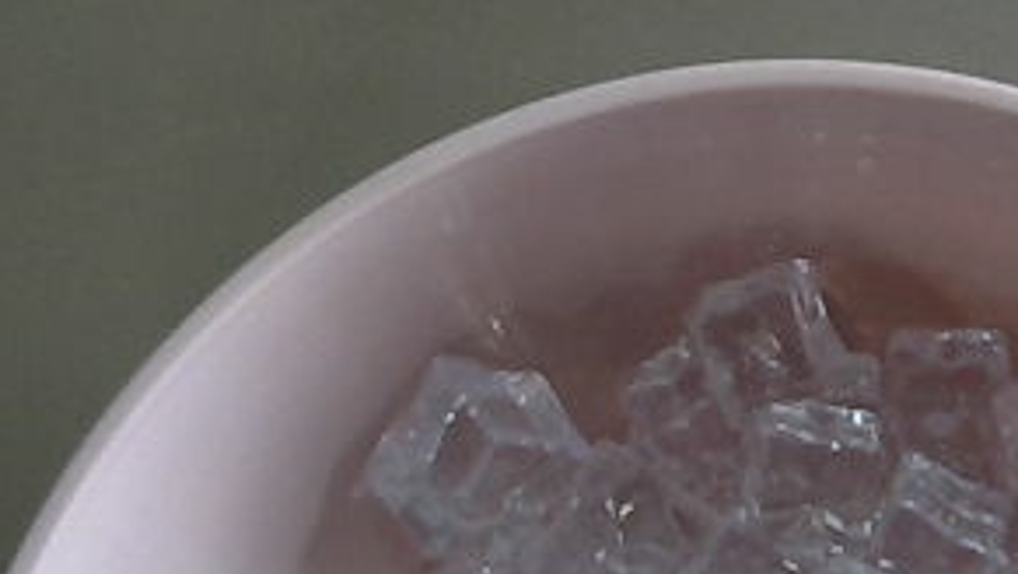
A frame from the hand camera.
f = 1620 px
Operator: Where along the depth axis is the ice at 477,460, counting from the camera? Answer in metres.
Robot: 0.250m
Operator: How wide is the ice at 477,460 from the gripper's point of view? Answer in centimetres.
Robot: 3.0cm
